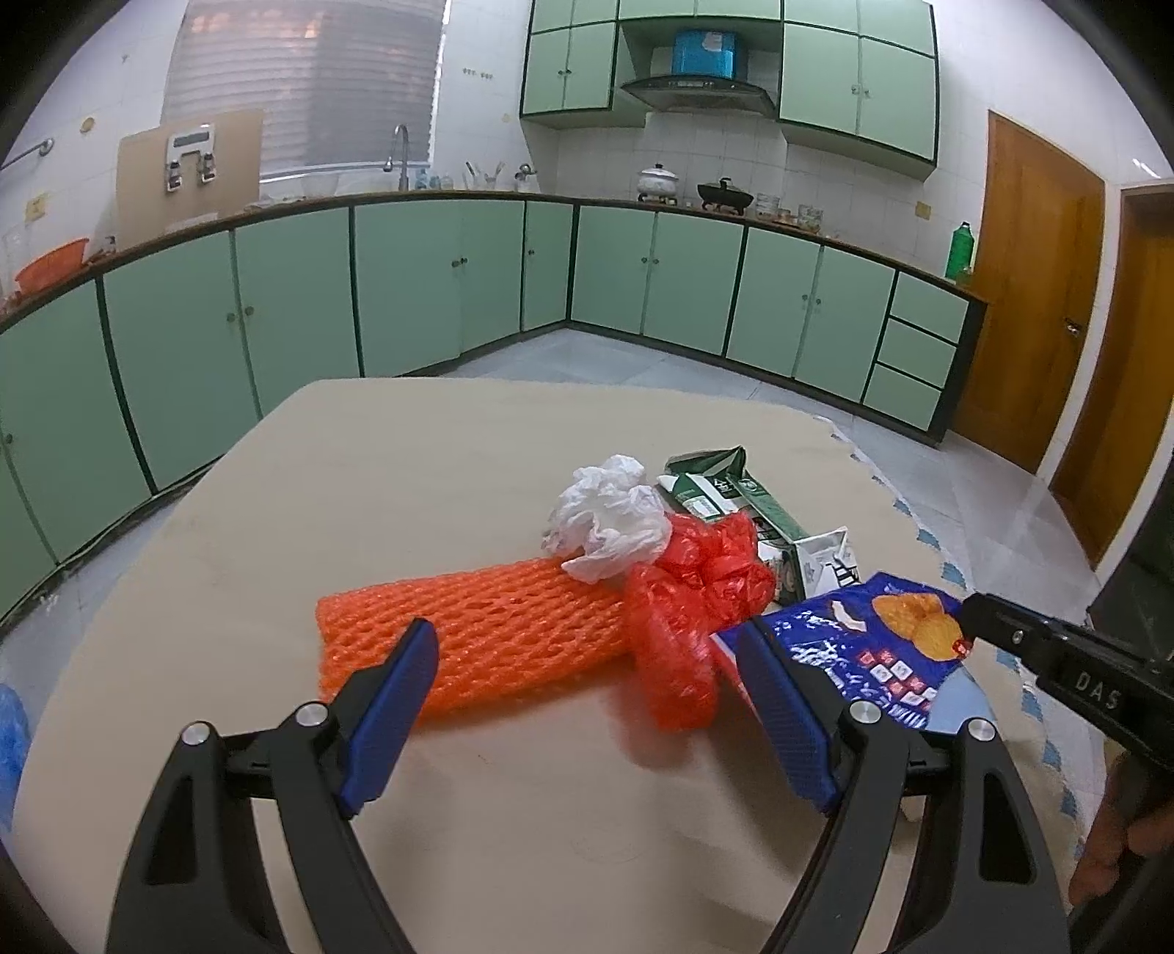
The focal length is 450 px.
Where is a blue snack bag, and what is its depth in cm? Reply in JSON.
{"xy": [886, 637], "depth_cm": 15.3}
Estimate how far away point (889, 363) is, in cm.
162.7
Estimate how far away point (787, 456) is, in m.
0.348
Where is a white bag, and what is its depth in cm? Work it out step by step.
Position in the image: (609, 514)
Opposite edges: (542, 543), (659, 497)
Size in pixels = sqrt((659 - 542)^2 + (543 - 497)^2) = 126 px
True size ≈ 6.0 cm
Depth = focal length * true size / size in pixels = 450 * 6.0 / 126 = 21.4 cm
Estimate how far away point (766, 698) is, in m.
0.090
